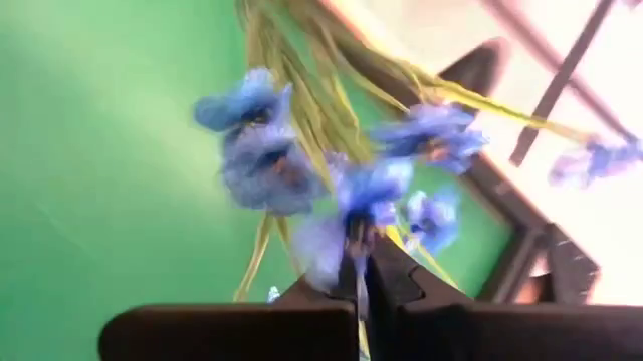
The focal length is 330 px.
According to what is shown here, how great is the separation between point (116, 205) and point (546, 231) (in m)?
0.32

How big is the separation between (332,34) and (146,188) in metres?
0.18

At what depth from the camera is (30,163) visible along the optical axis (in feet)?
0.61

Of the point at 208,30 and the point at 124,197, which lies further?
the point at 208,30

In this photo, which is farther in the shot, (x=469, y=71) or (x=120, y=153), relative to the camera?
(x=469, y=71)

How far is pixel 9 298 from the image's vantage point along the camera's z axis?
0.577 feet

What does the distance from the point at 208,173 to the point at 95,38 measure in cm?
11.3

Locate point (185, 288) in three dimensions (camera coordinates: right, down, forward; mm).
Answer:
(-88, 66, 201)

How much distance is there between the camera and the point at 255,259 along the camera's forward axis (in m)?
0.22

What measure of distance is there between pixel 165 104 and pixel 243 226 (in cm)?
9.6

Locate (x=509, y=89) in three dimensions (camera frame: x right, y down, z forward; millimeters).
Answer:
(172, -87, 302)

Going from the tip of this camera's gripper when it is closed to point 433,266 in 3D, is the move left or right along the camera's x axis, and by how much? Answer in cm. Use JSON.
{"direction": "right", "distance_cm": 7.3}

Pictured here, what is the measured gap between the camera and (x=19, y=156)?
0.611ft

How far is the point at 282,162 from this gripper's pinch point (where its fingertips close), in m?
0.04

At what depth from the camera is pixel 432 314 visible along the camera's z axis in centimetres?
5.0

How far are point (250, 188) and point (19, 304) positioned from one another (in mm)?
171

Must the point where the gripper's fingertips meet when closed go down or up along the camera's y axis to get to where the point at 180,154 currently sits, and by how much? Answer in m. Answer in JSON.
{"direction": "up", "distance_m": 0.037}

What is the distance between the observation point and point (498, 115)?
0.947ft

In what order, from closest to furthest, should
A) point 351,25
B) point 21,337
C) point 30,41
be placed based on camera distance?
1. point 21,337
2. point 30,41
3. point 351,25

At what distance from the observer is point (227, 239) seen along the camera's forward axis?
0.698 feet

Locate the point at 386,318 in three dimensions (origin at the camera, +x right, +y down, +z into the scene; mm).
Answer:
(13, 28, 68)

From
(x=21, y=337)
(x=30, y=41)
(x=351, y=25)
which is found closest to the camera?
(x=21, y=337)

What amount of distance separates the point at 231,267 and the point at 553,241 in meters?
0.26

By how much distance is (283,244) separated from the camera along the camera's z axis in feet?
0.73

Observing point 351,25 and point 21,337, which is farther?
point 351,25

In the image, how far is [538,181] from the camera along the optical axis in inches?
11.37

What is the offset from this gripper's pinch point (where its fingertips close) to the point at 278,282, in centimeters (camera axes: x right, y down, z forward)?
(-4.2, 4.9, 10.9)
